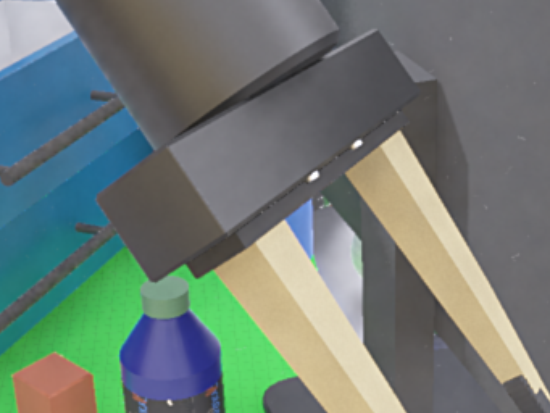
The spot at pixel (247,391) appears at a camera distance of 0.870 meters.
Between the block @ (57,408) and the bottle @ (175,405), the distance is 0.106 meters.
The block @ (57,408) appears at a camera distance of 0.775 meters.
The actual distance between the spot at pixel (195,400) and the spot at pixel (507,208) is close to 0.237 meters.
